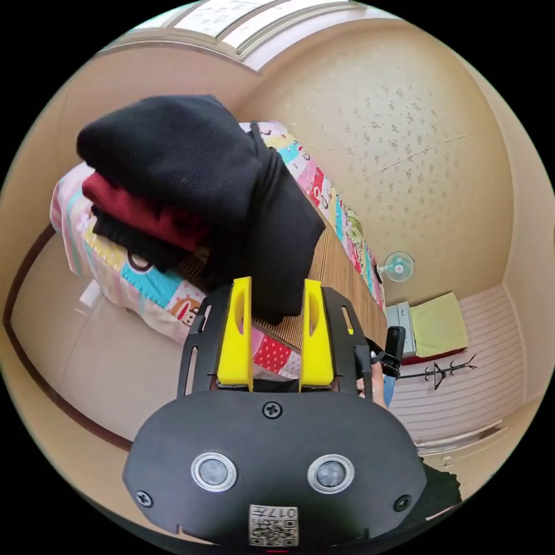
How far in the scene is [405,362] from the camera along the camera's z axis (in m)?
2.077

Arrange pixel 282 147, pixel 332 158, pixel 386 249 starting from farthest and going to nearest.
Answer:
pixel 386 249
pixel 332 158
pixel 282 147

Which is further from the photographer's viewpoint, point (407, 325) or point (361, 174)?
point (407, 325)

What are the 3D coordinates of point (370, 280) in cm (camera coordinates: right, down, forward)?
(91.0, -2.9, 150.6)

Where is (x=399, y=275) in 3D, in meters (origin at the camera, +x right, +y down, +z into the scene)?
(1.446, -0.091, 1.664)

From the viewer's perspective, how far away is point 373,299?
1.402m

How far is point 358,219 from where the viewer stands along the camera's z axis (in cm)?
156.0

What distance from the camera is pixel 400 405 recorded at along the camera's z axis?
1.789 metres

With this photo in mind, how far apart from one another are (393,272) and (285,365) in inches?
73.11

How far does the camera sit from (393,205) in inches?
55.23

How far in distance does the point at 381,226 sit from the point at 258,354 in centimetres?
194.6

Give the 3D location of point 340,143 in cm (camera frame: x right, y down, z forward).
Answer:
(55.1, -127.8, 109.8)

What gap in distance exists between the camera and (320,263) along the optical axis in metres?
0.788

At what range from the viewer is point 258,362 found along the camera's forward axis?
0.438 metres

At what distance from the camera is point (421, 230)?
4.812 feet

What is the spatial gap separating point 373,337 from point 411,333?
160.3cm

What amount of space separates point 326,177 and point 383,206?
694 millimetres

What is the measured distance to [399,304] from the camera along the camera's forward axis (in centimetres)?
240.9

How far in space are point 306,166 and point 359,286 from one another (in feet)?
3.465

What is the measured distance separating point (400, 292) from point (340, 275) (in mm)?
2101

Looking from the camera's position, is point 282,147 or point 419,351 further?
point 419,351

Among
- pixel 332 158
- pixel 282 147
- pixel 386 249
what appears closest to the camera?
pixel 282 147
